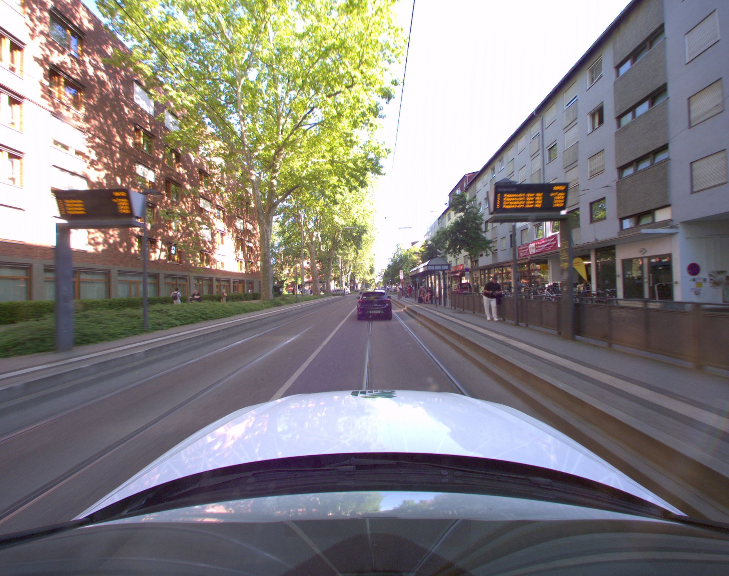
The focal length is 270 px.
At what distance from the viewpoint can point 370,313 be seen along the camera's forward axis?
1260 cm

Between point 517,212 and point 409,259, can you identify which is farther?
point 409,259

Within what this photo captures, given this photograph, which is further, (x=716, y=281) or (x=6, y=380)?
(x=716, y=281)

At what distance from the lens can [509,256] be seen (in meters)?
27.4

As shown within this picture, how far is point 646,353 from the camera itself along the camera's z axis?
4.74 m

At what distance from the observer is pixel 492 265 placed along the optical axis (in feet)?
93.6

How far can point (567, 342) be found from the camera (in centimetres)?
578

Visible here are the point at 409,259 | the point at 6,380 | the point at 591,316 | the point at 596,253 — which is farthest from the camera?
the point at 409,259

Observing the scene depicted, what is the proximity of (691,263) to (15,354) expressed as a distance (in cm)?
2311

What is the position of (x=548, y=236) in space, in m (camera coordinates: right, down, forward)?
(13.89, -3.82, 21.24)

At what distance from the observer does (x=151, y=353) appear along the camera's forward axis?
601cm

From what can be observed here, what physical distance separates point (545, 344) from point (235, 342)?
808 centimetres

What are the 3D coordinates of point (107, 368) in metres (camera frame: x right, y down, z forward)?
(-4.84, 1.50, 5.03)

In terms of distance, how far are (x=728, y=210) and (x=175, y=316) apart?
70.7 feet

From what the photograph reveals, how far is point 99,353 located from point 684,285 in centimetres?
2076

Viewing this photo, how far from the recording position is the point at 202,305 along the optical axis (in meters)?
12.7

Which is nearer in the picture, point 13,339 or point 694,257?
point 13,339

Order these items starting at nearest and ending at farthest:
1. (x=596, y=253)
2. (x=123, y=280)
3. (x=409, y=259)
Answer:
(x=596, y=253) < (x=123, y=280) < (x=409, y=259)

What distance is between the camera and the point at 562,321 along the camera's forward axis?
6269 millimetres

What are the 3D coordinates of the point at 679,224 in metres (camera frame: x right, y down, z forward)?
(13.82, -2.73, 12.18)

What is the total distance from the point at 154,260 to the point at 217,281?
10540 millimetres

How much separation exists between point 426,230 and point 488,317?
53.5m

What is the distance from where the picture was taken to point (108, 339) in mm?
7394
